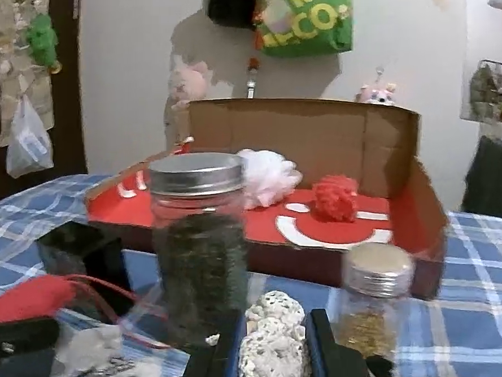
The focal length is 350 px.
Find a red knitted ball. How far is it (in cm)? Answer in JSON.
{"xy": [335, 202], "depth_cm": 41.0}
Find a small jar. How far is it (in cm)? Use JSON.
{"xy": [375, 299], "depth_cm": 18.3}
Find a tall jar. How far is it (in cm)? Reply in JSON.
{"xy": [199, 232], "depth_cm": 18.3}
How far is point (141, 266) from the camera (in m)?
0.314
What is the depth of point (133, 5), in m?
1.259
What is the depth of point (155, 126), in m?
1.480
